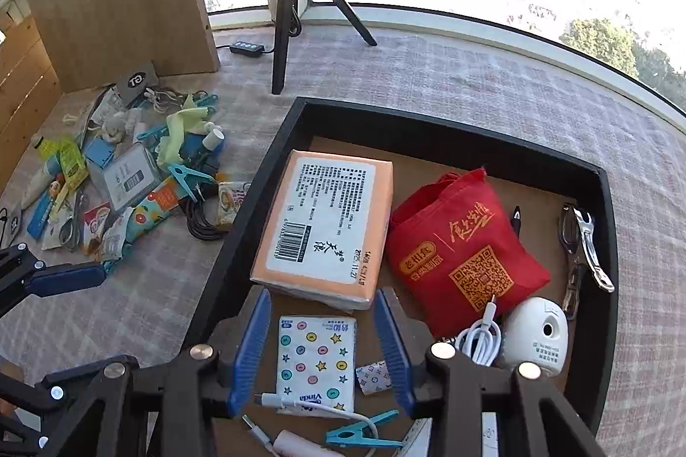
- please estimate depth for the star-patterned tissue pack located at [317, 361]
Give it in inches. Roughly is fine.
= 7
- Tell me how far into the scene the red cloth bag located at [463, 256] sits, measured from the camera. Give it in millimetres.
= 189
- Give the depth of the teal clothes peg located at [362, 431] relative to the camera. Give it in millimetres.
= 177
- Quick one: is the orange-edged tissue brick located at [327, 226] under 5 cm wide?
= no
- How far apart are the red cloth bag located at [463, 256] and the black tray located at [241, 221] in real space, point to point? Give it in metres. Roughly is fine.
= 0.16
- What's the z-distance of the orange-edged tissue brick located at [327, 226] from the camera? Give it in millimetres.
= 212
